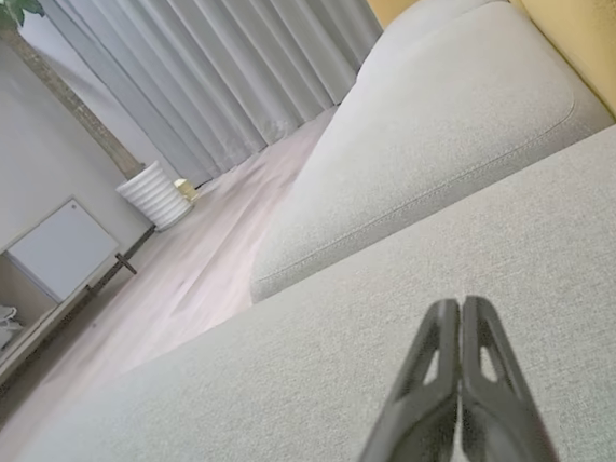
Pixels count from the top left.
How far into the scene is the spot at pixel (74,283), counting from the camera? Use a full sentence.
The depth at the spot at pixel (74,283) is 290.2 centimeters.

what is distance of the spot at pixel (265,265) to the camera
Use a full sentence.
From the viewpoint of this photo, the spot at pixel (265,265) is 80.5 centimeters away.

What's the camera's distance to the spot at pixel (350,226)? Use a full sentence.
The depth at the spot at pixel (350,226) is 72.2 centimeters.

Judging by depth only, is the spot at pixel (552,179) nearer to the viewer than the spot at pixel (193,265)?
yep

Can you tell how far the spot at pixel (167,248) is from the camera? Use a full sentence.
The camera is separated from the spot at pixel (167,248) by 331.2 centimeters.

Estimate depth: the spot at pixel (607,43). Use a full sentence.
The spot at pixel (607,43) is at a depth of 52.9 centimeters.

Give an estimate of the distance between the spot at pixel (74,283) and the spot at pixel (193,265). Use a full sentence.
Taking depth into account, the spot at pixel (74,283) and the spot at pixel (193,265) are 64.8 centimeters apart.

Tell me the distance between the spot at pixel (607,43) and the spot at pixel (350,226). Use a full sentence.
A straight line from the spot at pixel (607,43) to the spot at pixel (350,226) would be 38.2 centimeters long.

